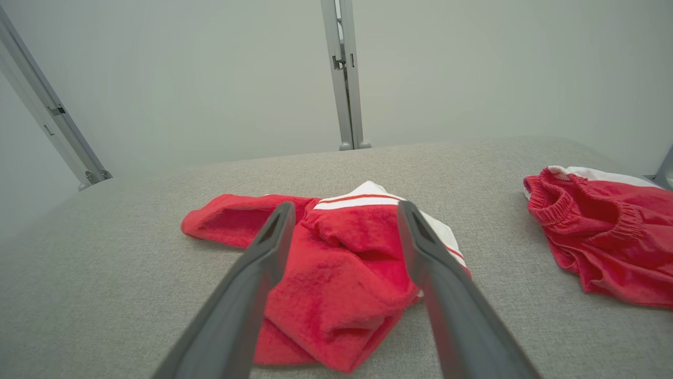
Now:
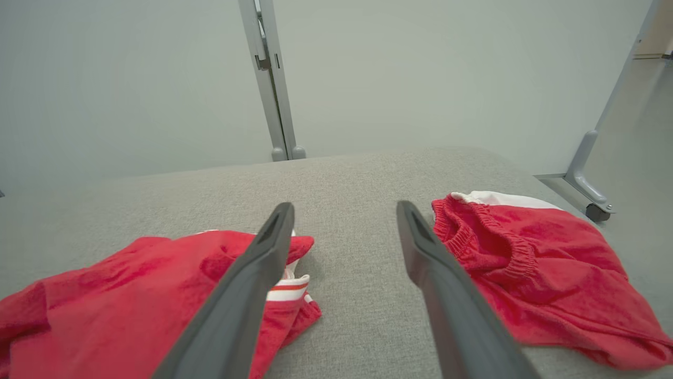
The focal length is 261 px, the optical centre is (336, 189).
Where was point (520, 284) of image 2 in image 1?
[626, 247]
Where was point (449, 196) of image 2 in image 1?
[545, 169]
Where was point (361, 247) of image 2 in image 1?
[454, 216]
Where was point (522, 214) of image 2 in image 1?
[622, 189]
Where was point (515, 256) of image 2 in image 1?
[623, 217]
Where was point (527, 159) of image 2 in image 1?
[612, 157]
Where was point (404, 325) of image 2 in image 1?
[506, 280]
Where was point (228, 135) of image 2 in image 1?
[302, 130]
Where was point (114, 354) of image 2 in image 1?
hidden
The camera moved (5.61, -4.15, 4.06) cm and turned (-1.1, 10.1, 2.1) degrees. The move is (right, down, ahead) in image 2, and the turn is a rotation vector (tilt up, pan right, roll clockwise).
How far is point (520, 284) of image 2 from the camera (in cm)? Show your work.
In image 1: (626, 247)
Lens distortion: too large to triangulate
Depth by eye ≈ 20.7 cm
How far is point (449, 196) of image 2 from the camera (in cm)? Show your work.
In image 1: (545, 169)
Lens distortion: small
With the camera's turn undone = (545, 169) rotated by (1.1, -10.1, -2.1) degrees = (478, 160)
Parallax in y = 160 − 196 = -36 px
Pixels from centre = 160 − 189 = -29 px
Depth = (focal length × move down − pixels from centre × move ahead) ÷ parallax = (261 × (-4.15) − (-29) × 4.06) ÷ (-36) = (-1083.15 − (-117.74)) ÷ (-36) = -965.41 ÷ (-36) = 26.8 cm
